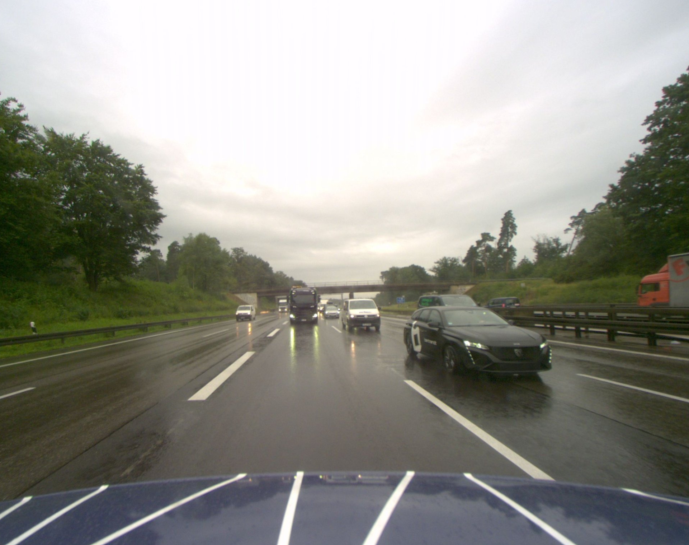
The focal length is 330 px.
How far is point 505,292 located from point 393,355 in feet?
208

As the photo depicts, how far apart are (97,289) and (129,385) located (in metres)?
30.1

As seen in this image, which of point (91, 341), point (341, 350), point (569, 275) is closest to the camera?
point (341, 350)

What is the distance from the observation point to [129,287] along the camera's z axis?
104 feet

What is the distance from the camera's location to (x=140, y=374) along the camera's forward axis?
307 inches

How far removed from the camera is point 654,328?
1090 centimetres

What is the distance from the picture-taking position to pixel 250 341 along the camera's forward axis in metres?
15.1

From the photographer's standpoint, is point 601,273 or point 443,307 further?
point 601,273

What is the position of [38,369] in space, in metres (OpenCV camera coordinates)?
(-9.28, 2.90, 8.45)

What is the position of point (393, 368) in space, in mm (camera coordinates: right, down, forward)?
(1181, 2488, 8385)

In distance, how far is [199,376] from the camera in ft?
24.7

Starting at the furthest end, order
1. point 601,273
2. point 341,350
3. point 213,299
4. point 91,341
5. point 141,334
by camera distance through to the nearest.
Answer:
point 601,273
point 213,299
point 141,334
point 91,341
point 341,350

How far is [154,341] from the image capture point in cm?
1588

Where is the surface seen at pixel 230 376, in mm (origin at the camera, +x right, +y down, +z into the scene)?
(-2820, 2523, 7441)

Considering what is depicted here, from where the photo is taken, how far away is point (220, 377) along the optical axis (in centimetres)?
722

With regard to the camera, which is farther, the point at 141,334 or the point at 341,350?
the point at 141,334

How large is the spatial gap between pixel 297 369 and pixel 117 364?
5.94 metres

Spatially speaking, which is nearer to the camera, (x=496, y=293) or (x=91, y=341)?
(x=91, y=341)

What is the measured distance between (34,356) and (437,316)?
15.4 metres

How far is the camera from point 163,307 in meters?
31.8

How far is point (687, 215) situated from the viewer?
138 feet

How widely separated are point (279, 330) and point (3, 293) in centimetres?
1738

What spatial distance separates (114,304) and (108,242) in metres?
6.92
